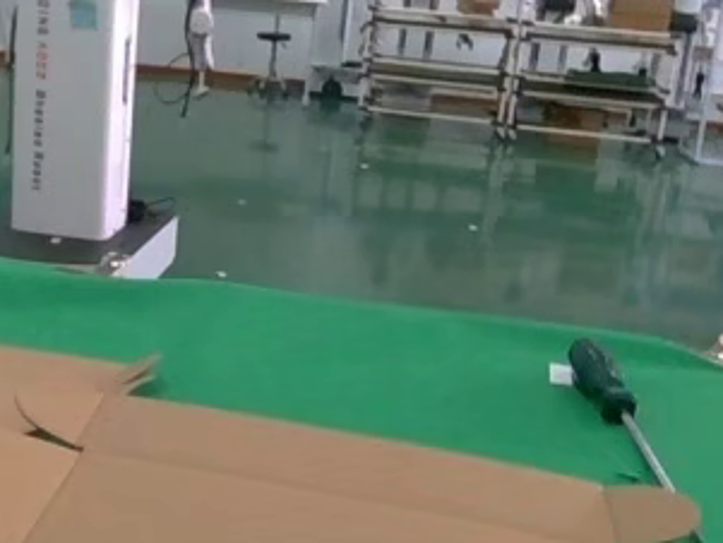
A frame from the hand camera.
Give the depth of the spot at pixel 680,147 relative to the camera.
Options: 610 centimeters | 1089 centimeters
610 centimeters
Work out how far the spot at pixel 332,407 is from the camera's viewpoint.
Options: 16 centimeters | 32 centimeters | 64 centimeters | 127 centimeters
64 centimeters
Which is closer: the spot at pixel 498,455, the spot at pixel 498,49?
Options: the spot at pixel 498,455 | the spot at pixel 498,49
the spot at pixel 498,455
camera to the spot at pixel 378,532 distance pls
Options: 72 centimeters | 27 centimeters | 44 centimeters | 116 centimeters
44 centimeters
Could you estimate how far the spot at pixel 623,169 is from the camera?
Options: 189 centimeters | 956 centimeters | 324 centimeters | 557 centimeters
557 centimeters
Distance of the spot at pixel 395,116 from the lens?
Options: 1025 centimeters | 626 centimeters
626 centimeters
Work out how far the spot at pixel 623,169 is from the spot at pixel 680,147.
Options: 74 centimeters | 151 centimeters | 36 centimeters | 306 centimeters
74 centimeters
From the spot at pixel 498,49, how far is the spot at pixel 378,532?
Options: 1288 centimeters | 600 centimeters
600 centimeters
